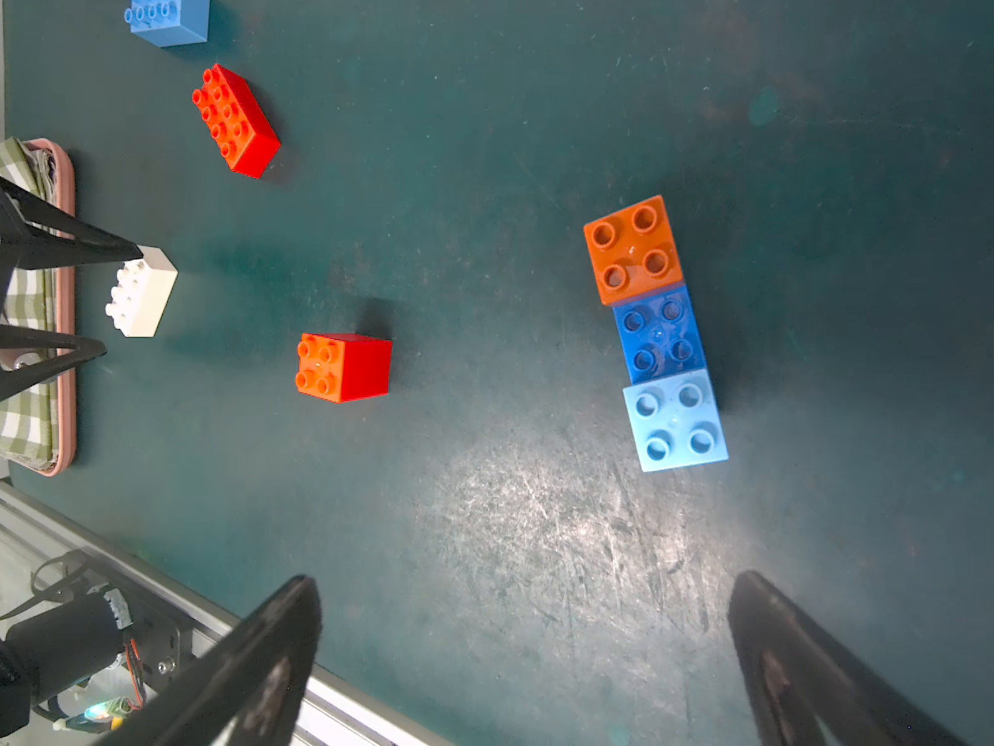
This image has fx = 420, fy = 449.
how far from the blue brick seen at column 670, row 405 are the gripper tips right now
Measure in cm. Tell me briefly. Looks like 9.7 cm.
In the tool frame, what is the left/right and up/down move toward the orange brick seen at column 632, row 248 (cm)? Answer in a sentence. I'd say 4.7 cm to the right and 5.2 cm up.
The orange brick seen at column 632, row 248 — depth (cm)? Tell me briefly. Around 16.4 cm.
